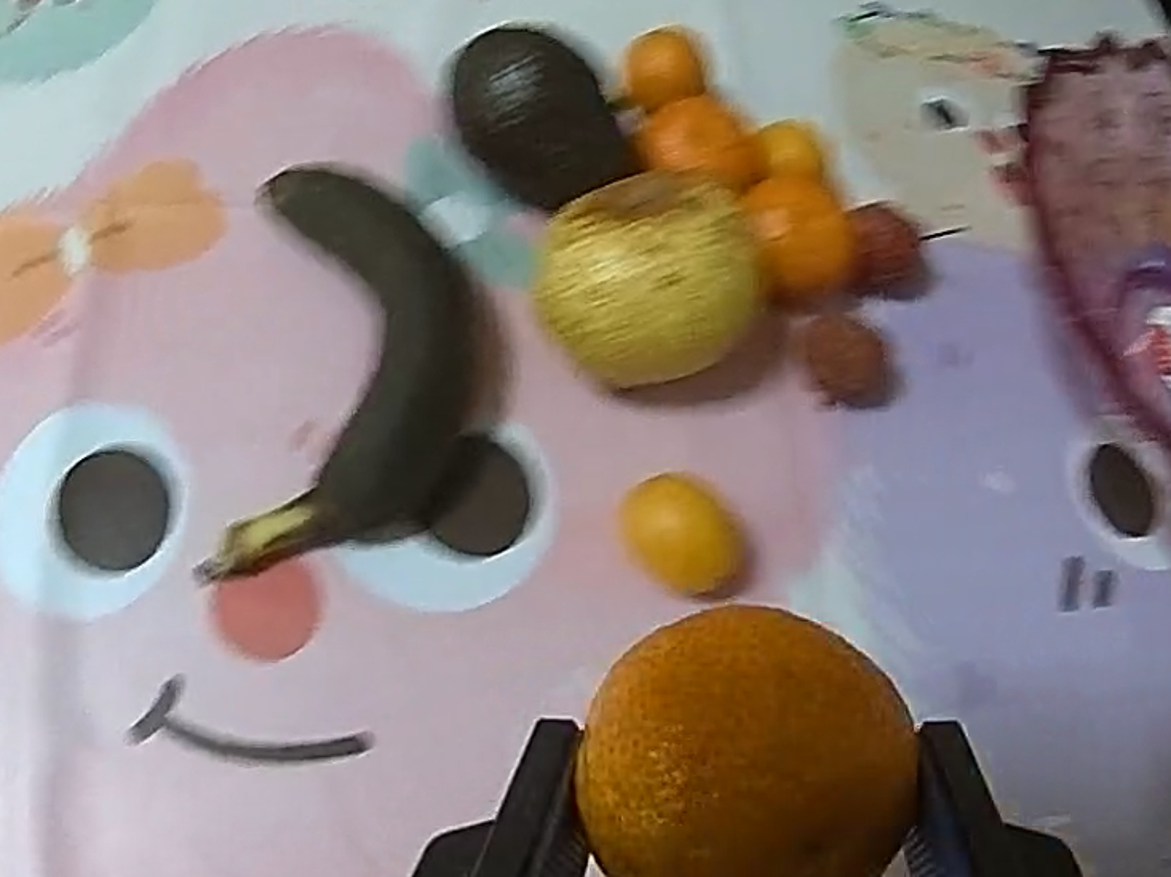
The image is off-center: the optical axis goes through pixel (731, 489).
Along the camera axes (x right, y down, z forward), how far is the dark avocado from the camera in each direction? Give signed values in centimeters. (-6.5, -12.6, 29.9)
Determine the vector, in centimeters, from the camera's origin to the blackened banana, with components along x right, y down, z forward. (-9.5, -4.0, 27.1)
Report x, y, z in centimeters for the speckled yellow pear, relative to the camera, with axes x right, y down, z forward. (-2.5, -6.2, 27.4)
